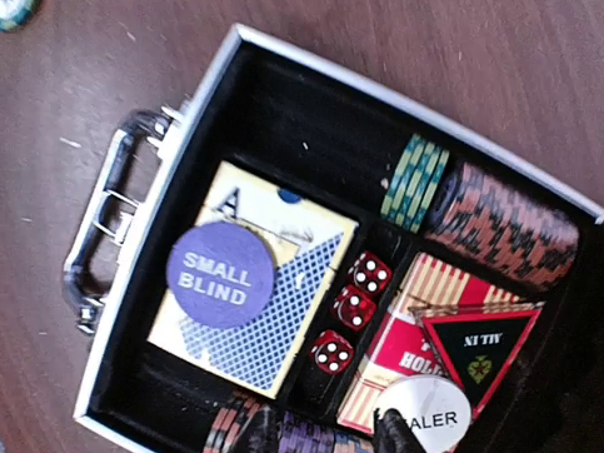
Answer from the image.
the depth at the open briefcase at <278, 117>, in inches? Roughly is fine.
8 inches
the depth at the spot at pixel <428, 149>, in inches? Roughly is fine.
7 inches
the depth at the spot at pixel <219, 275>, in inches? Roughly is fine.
7 inches
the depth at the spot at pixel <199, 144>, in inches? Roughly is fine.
7 inches
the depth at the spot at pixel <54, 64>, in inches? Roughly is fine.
8 inches
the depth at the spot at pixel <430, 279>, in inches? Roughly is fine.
7 inches
